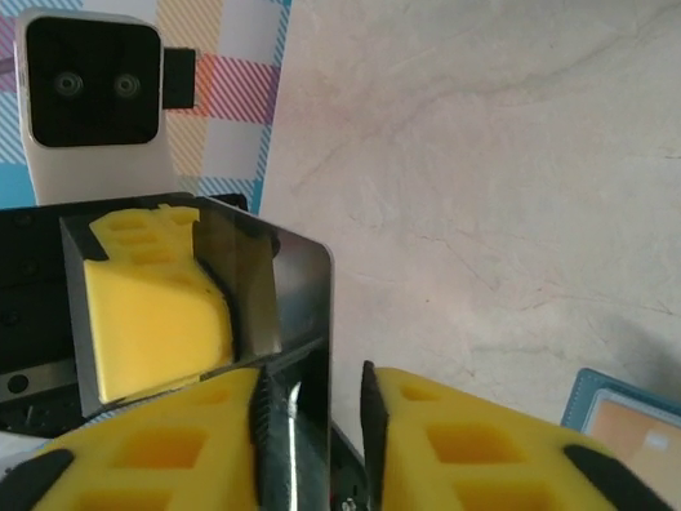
the 3d offset from hand to the teal-blue card holder at pixel (645, 434) in hand frame
Give it in m. A rough figure will do. Right 0.17 m, down 0.14 m and forward 0.11 m
